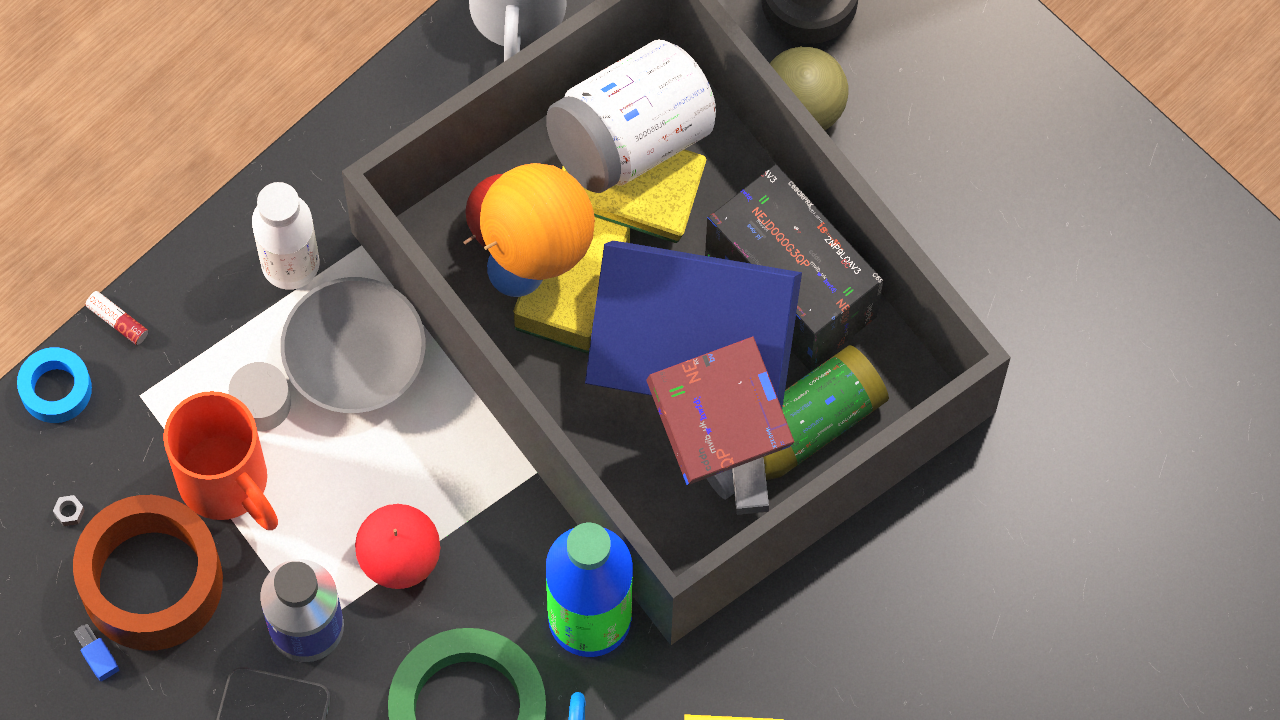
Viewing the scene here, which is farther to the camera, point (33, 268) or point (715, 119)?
point (33, 268)

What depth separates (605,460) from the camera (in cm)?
299.1

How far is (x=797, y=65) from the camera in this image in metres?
3.031

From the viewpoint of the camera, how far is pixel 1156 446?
9.845 feet

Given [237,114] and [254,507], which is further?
[237,114]

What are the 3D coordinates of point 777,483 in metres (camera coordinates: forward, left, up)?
(2.986, -0.101, -0.091)

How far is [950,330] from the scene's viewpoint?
294.3 centimetres

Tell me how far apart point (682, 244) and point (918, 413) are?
267 mm

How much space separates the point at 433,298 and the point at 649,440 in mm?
198

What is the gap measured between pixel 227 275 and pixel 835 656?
0.537m

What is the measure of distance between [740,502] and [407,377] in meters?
0.269

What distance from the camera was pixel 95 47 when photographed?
4.044 metres

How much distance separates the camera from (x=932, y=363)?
301.8 cm

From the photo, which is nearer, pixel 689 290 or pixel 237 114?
pixel 689 290

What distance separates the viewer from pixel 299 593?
9.323ft

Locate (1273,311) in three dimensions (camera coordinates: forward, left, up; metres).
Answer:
(3.037, -0.473, 0.036)

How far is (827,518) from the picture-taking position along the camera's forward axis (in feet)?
9.639
